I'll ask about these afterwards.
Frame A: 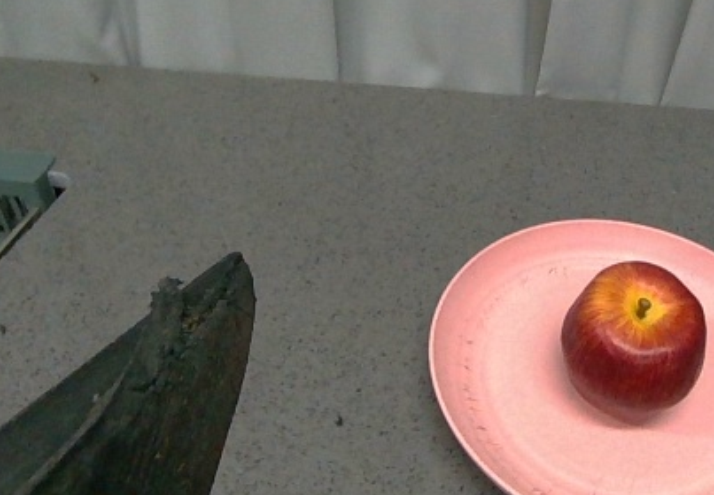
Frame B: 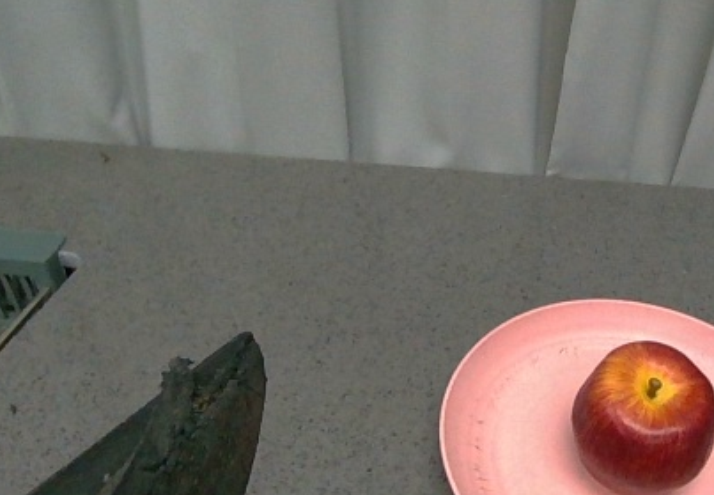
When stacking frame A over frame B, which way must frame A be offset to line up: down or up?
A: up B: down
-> B
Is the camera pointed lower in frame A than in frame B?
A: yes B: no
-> A
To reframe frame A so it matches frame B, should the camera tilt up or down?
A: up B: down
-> A
